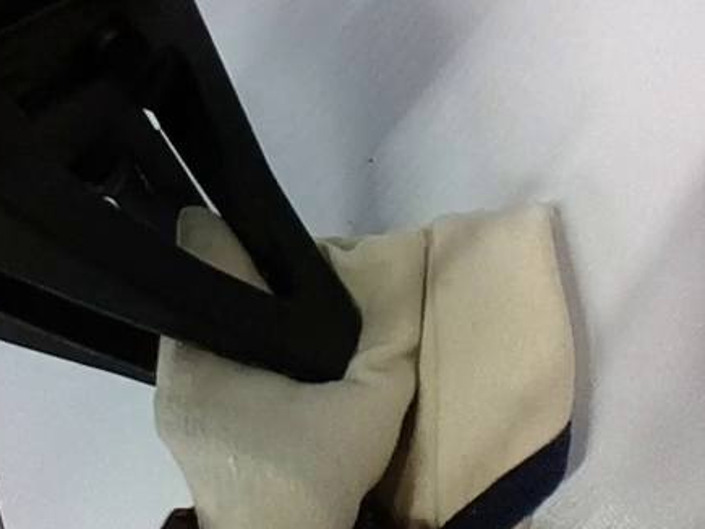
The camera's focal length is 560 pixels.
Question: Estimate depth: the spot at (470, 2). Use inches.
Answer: About 5.3 in.

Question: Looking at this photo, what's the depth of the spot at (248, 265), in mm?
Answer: About 96 mm.

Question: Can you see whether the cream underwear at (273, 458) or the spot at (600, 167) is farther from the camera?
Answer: The spot at (600, 167).

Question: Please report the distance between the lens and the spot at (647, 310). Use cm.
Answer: About 8.9 cm.

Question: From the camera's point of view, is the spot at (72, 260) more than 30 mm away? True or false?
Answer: True.

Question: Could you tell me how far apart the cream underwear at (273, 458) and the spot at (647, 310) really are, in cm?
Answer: About 6.8 cm.

